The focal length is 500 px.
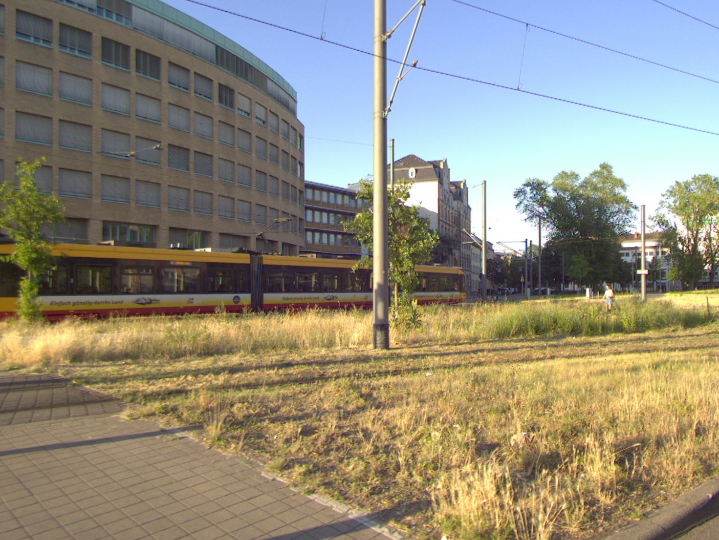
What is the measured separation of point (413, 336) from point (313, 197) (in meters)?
64.4

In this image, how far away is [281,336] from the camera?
11.8 metres

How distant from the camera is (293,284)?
98.0 feet

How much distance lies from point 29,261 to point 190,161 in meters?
30.9

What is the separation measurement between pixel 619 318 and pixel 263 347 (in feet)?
39.6

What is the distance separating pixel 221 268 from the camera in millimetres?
28998

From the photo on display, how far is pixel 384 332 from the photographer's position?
11.7 m

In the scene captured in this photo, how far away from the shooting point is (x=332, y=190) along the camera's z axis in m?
78.3

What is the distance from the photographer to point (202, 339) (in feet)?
35.6

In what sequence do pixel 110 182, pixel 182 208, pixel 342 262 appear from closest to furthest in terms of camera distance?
pixel 342 262 < pixel 110 182 < pixel 182 208

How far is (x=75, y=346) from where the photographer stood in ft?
31.8

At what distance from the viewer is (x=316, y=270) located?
31.1 meters

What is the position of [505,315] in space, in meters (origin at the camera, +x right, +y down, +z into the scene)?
(4.26, 1.28, 14.47)

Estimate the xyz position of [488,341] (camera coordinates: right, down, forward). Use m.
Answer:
(3.05, 1.62, 11.76)

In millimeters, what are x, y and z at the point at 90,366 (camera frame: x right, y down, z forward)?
(-4424, 1527, 8486)

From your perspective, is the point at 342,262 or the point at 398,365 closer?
the point at 398,365

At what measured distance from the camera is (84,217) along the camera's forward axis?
40600mm

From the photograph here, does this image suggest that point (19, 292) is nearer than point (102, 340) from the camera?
No

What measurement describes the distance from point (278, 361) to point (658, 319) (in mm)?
13619

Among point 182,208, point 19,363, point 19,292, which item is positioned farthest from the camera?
point 182,208

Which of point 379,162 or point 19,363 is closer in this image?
point 19,363

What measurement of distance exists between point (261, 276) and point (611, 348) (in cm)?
2068

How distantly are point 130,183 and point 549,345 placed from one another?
39977 millimetres
